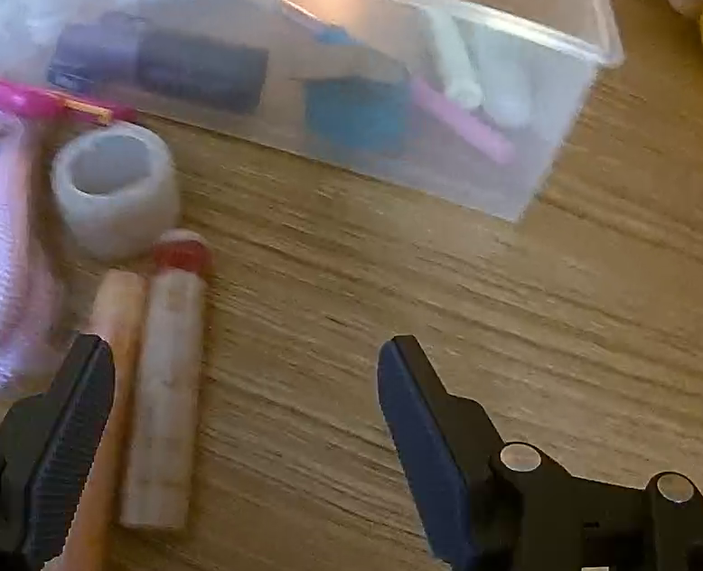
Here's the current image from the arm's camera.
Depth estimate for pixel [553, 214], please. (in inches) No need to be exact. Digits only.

8

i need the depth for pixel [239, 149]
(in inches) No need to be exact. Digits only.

8

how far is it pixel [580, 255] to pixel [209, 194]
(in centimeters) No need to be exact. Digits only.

13

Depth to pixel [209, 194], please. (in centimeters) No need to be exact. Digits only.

18

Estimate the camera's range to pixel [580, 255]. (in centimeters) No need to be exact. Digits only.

18

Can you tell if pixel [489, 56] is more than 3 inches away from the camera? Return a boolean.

True

